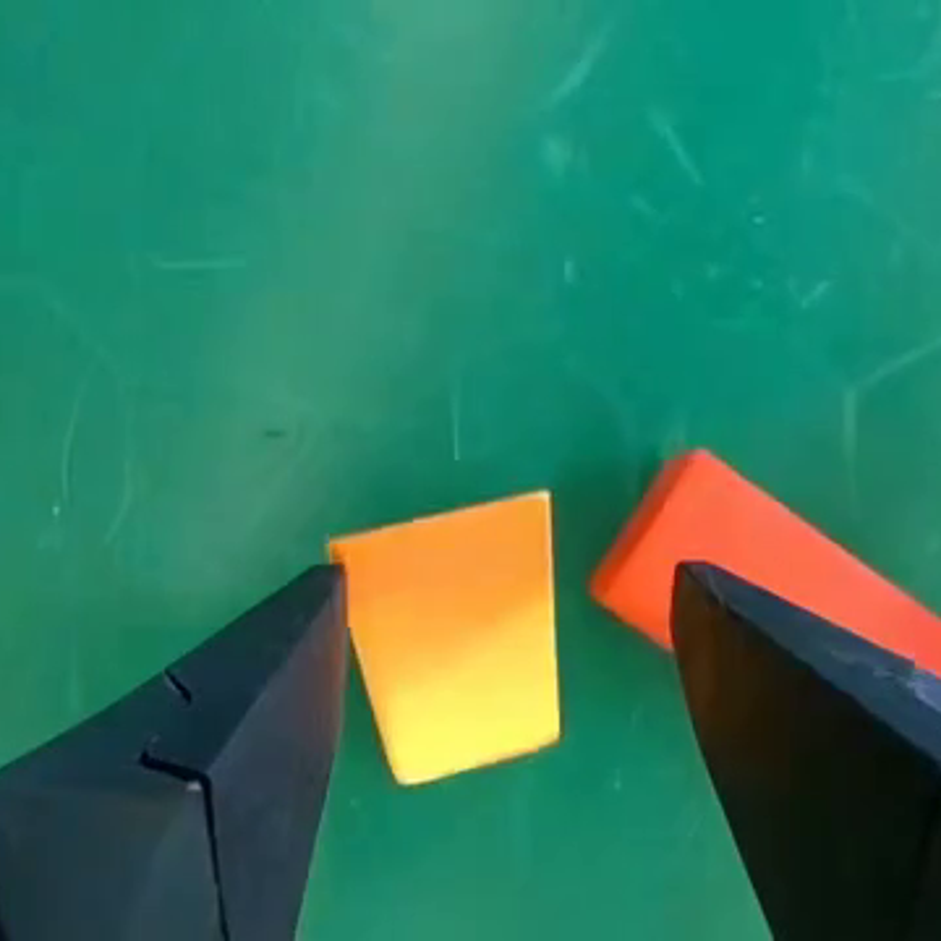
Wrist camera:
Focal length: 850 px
check: width of the yellow-orange block at 445,573 < 0.012 metres? Answer in JSON.
Answer: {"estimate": false}
Say the depth of the red block at 707,518. (in m) Answer in JSON.
Answer: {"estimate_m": 0.131}
